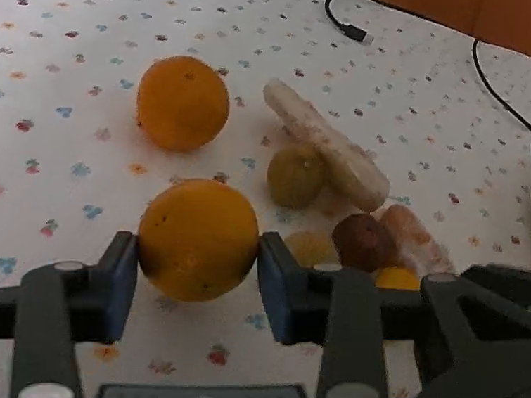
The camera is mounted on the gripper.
<question>Suppose a cable pulls the whole orange near (x=183, y=96) and the round orange near (x=199, y=233) toward the lens at the same speed. Does the round orange near (x=199, y=233) arrive first? Answer in JSON.</question>
<answer>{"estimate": "yes"}</answer>
<question>A robot ignoring depth compares the image sizes of the round orange near (x=199, y=233) and the whole orange near (x=183, y=96). Would it underestimate or overestimate the true size of the whole orange near (x=183, y=96) relative to the round orange near (x=199, y=233)? Answer in JSON.</question>
<answer>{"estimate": "underestimate"}</answer>
